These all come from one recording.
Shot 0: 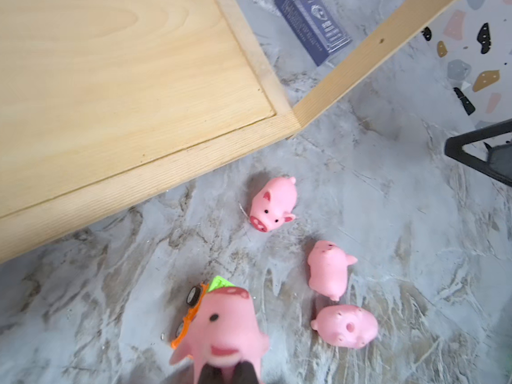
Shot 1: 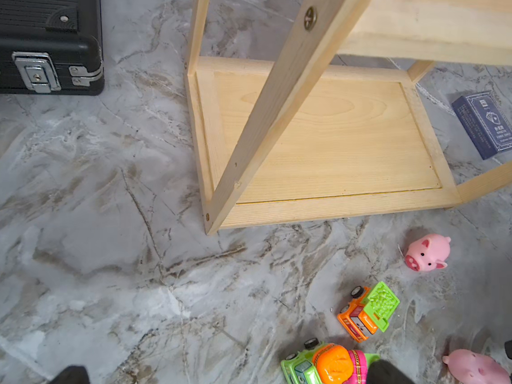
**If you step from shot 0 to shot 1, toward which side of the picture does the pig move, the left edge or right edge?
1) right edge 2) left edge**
1) right edge

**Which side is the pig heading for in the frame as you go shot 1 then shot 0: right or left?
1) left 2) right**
1) left

